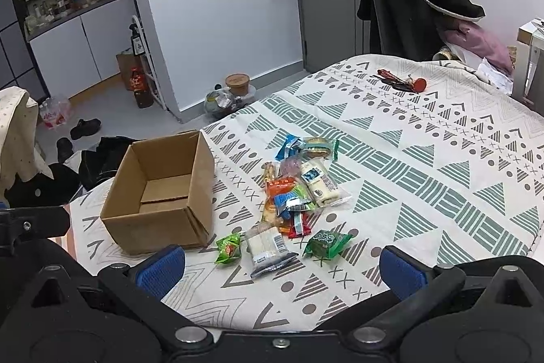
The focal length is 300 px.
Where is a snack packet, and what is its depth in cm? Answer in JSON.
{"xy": [327, 244], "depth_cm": 38.2}
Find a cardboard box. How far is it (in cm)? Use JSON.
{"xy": [153, 170], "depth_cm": 58.1}
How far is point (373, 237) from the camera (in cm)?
41.1
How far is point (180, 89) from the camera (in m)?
1.55
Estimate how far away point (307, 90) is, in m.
0.79
